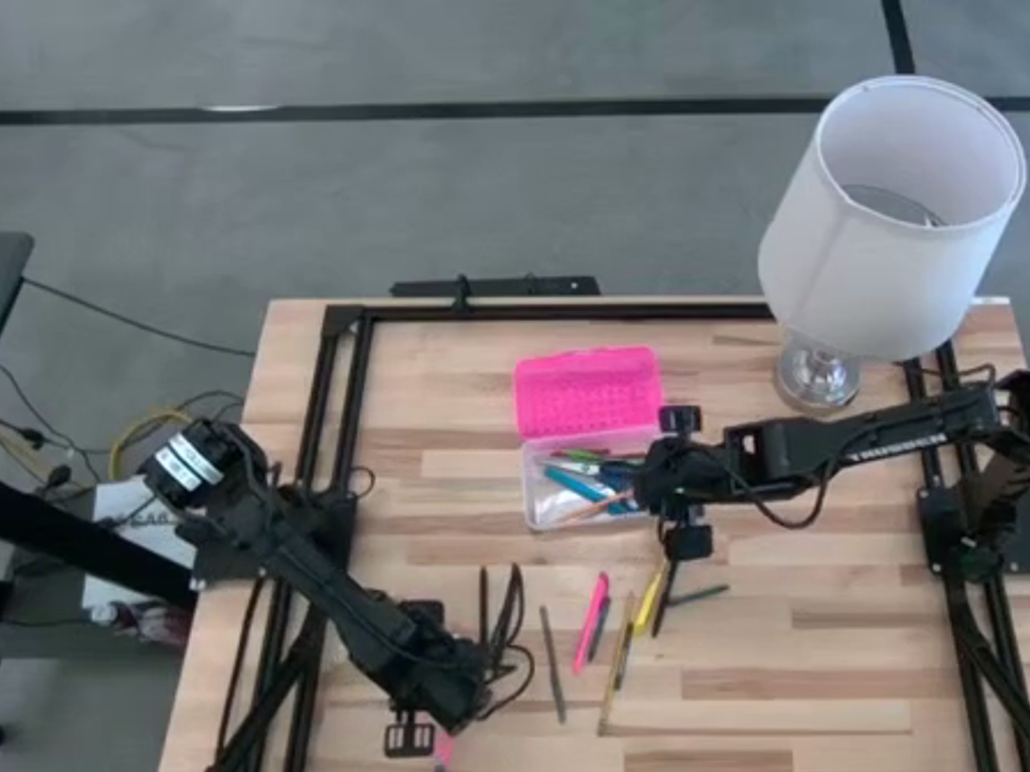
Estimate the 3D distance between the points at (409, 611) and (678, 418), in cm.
36.9
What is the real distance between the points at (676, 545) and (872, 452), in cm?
26.7
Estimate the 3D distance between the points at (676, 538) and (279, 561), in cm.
42.4
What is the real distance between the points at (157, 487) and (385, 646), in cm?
25.3
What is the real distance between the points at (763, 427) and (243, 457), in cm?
50.4
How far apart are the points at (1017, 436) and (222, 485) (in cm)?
73.4
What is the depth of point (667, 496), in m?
0.832
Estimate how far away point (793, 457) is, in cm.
72.7
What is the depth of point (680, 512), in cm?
88.3
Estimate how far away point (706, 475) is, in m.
0.752
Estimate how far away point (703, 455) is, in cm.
74.1
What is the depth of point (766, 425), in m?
0.752
